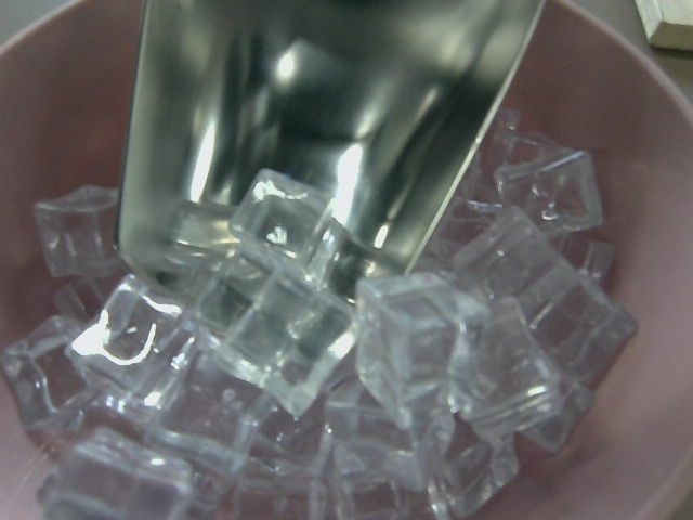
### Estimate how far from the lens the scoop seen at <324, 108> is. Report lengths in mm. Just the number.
148

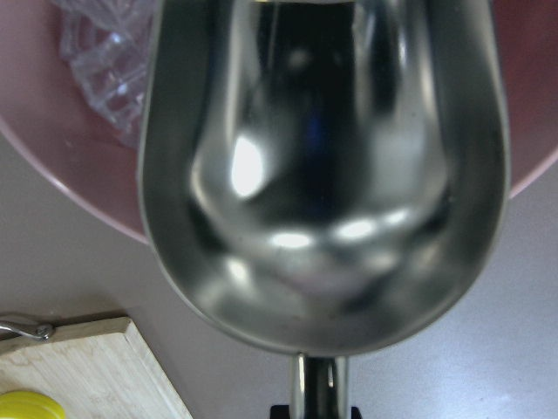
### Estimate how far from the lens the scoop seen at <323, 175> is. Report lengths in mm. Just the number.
119

